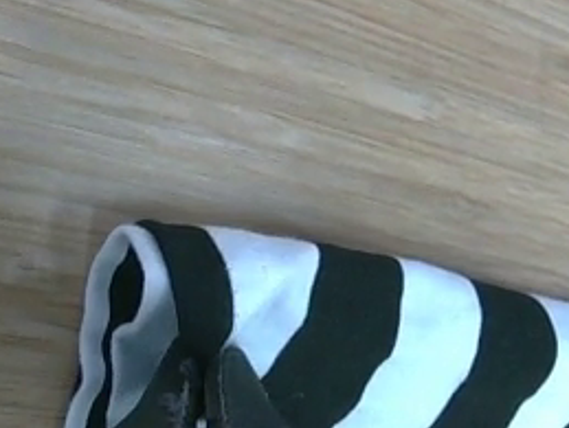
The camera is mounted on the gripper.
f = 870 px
depth from camera for the point at <491, 49>
17.9cm

How far away does the point at <482, 229> sit from the point where this was shot?
18.4cm

What's the distance to the point at <315, 121> from the camera position?
16.1cm

